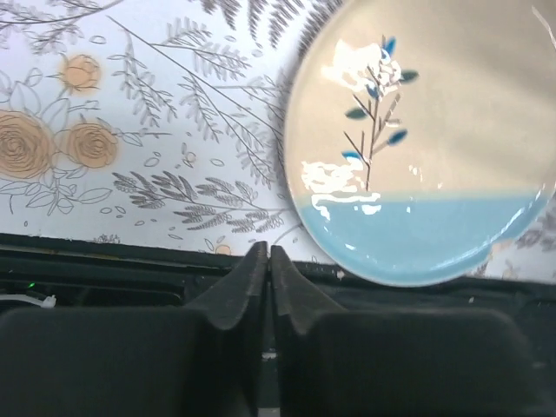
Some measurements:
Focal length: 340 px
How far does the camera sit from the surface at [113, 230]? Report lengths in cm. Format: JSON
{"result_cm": 21.6}

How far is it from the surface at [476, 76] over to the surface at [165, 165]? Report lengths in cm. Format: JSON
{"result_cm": 20.9}

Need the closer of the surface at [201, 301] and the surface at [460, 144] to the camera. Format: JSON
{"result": "surface at [201, 301]"}

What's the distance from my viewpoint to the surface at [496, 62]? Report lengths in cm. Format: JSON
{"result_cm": 22.0}

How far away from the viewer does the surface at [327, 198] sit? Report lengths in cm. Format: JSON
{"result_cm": 23.2}

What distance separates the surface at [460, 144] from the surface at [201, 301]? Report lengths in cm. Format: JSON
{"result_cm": 22.3}

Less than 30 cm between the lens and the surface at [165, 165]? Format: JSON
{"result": true}

